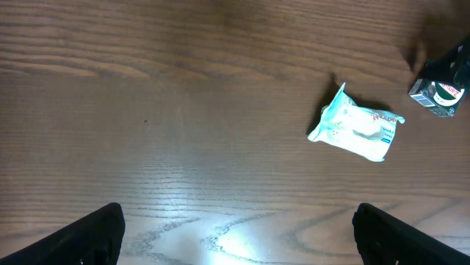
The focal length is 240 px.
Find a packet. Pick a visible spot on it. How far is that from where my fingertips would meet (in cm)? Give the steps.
Where the fingertips would meet: at (234, 217), depth ~ 9.5 cm
Packet: at (356, 128), depth ~ 30.7 cm
Forward = object depth - fingertip depth = 30.7 - 9.5 = 21.2 cm
Right of the fingertips ~ 15.5 cm
Down from the fingertips ~ -4.0 cm
Straight-line distance = sqrt(forward**2 + right**2 + down**2) = sqrt(21.2**2 + 15.5**2 + (-4.0)**2) = 26.6 cm
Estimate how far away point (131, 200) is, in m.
0.30
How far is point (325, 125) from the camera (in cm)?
30.9
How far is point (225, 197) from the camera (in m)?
0.32
